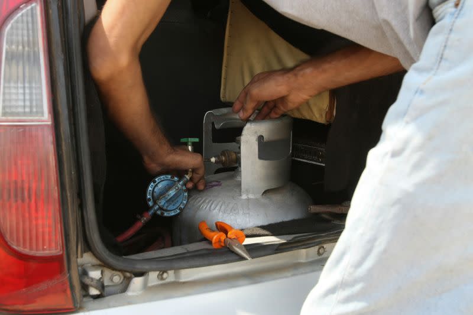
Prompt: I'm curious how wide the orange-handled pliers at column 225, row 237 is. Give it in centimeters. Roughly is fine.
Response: 5 cm

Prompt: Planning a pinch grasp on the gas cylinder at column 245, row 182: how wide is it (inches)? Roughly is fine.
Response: 11 in

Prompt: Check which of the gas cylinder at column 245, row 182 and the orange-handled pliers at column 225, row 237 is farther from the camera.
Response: the gas cylinder

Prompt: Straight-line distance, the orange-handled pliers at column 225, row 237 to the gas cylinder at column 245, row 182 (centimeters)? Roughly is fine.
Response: 26 cm

